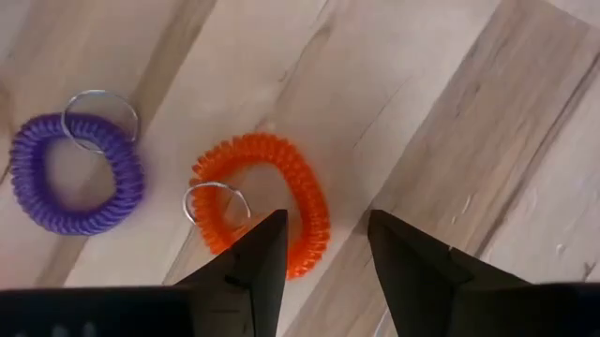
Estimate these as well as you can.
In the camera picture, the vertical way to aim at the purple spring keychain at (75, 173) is up.
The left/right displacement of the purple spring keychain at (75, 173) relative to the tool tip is 10 cm left.
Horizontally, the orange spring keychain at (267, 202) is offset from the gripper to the left.
